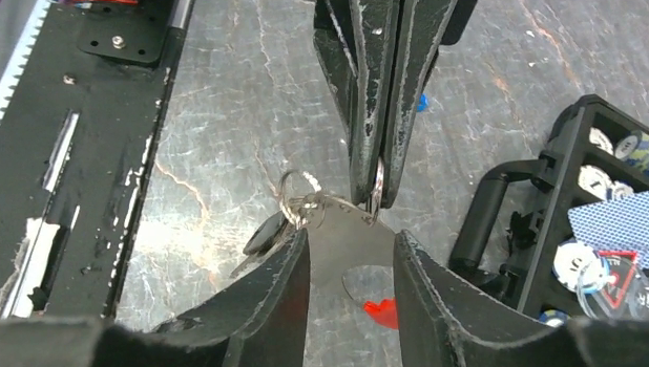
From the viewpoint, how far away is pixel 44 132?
0.385m

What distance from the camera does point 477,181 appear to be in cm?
43.8

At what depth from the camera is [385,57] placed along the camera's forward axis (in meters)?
0.131

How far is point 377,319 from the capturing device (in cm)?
36.9

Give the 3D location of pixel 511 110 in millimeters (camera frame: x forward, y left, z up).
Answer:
(479, -204, 79)

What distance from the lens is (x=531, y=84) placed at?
0.499m

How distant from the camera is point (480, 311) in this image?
3.13 inches

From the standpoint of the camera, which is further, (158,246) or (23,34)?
(23,34)

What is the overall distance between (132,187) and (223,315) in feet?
1.086

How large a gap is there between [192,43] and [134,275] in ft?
0.738

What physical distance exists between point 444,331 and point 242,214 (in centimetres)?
33.1

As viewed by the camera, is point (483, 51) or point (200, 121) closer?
point (200, 121)

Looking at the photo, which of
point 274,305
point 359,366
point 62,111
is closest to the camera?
point 274,305

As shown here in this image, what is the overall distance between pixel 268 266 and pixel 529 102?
463 millimetres

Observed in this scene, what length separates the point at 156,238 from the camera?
369mm

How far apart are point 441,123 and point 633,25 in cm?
34.4

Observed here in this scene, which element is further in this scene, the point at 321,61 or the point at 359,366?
the point at 359,366

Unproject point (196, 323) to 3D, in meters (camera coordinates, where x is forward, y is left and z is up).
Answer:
(0.076, 0.021, -0.023)

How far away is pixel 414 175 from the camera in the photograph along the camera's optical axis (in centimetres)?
43.0

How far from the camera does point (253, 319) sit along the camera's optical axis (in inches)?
3.08

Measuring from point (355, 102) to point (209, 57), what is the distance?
0.327m

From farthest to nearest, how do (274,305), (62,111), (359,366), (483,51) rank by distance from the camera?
(483,51)
(62,111)
(359,366)
(274,305)

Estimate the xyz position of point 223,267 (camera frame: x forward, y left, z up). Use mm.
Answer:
(368, 80, -68)
